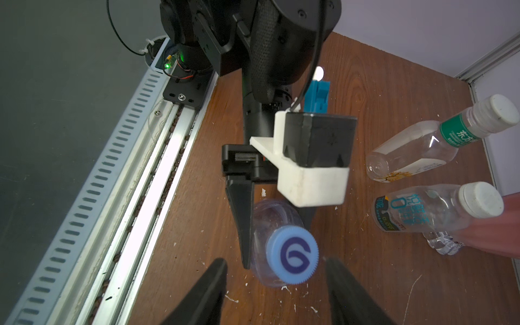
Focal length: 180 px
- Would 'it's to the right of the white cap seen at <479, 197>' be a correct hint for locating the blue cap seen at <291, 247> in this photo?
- No
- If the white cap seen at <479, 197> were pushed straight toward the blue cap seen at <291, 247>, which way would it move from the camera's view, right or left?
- Left
